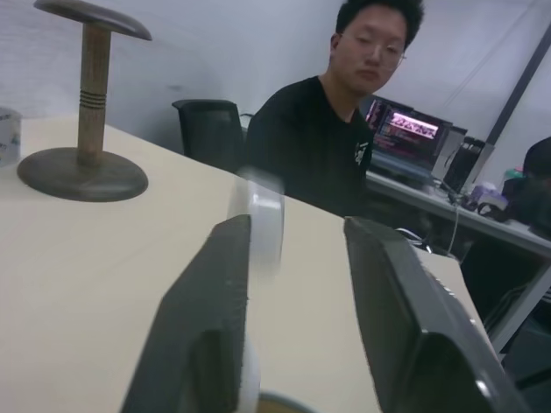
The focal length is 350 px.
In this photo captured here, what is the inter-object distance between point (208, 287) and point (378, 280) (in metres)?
0.035

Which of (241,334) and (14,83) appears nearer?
(241,334)

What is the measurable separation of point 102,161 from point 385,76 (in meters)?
0.685

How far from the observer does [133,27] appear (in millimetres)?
381

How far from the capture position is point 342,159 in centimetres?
91.4

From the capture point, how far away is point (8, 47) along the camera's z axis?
1.701 ft

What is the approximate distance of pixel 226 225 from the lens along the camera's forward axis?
90 mm

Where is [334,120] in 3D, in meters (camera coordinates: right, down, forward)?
(0.151, -0.223, 0.892)

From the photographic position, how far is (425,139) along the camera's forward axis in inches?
54.42

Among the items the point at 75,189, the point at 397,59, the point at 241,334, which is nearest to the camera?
the point at 241,334

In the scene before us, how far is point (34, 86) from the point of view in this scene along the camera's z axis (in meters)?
0.579

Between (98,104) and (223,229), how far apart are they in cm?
44.0

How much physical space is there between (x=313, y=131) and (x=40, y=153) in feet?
1.962

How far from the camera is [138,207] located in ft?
1.447

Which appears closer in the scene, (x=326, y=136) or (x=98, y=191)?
(x=98, y=191)

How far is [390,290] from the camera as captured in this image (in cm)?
6.7

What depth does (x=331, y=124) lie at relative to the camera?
0.890 m

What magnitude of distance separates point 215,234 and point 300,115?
0.827 meters

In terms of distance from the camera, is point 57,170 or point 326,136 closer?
point 57,170

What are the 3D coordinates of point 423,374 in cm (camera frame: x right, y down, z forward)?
(2.6, 3.0, 6.0)

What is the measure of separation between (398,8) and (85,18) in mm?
720

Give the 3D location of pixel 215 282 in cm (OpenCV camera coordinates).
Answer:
(-1.1, 1.4, 6.5)

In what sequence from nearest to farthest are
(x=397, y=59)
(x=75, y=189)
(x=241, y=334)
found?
1. (x=241, y=334)
2. (x=75, y=189)
3. (x=397, y=59)
